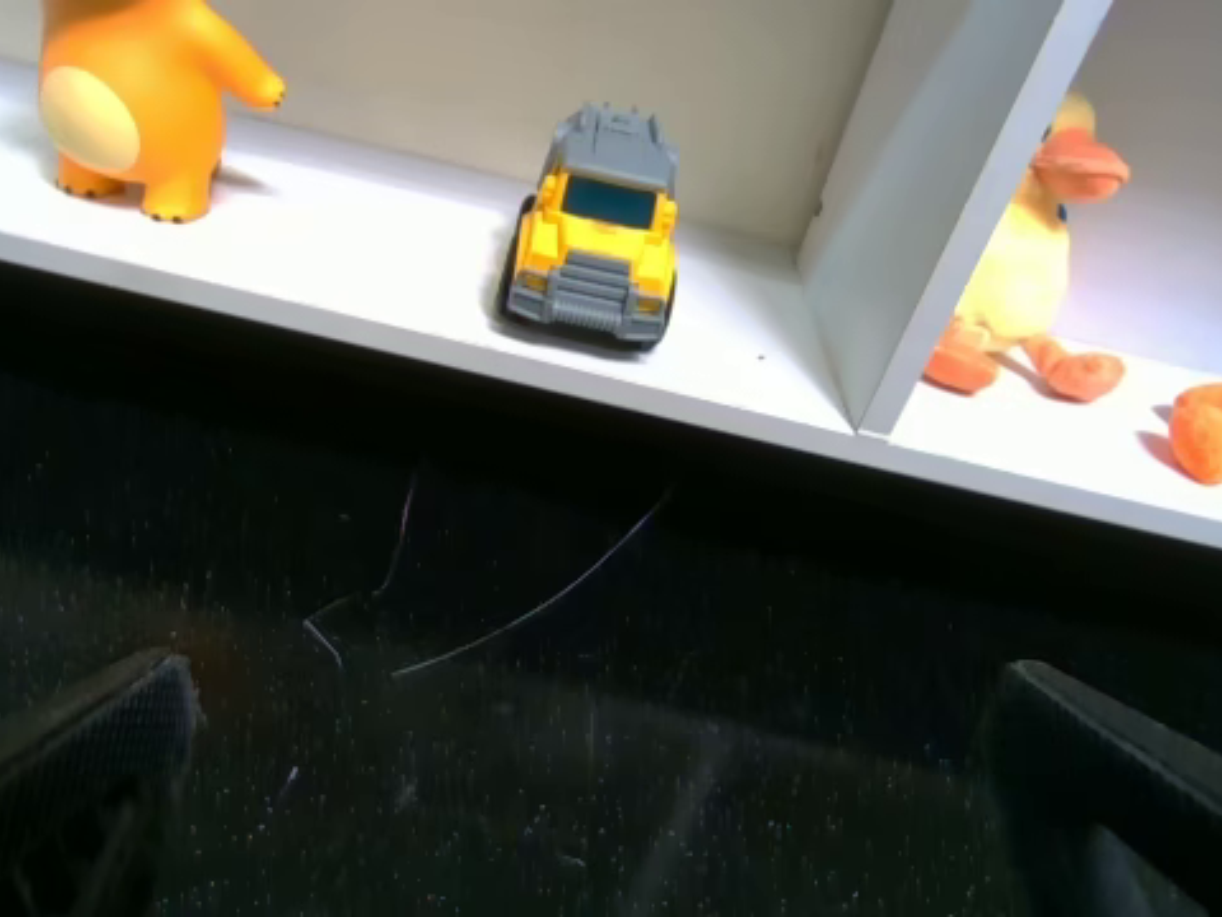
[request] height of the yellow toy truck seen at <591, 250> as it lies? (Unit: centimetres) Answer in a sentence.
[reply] I'd say 7.0 centimetres.
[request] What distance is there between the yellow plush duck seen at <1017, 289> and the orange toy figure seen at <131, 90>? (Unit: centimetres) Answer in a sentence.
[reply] That's roughly 35.7 centimetres.
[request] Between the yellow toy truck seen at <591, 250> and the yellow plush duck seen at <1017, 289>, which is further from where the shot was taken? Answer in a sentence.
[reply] My answer is the yellow plush duck.
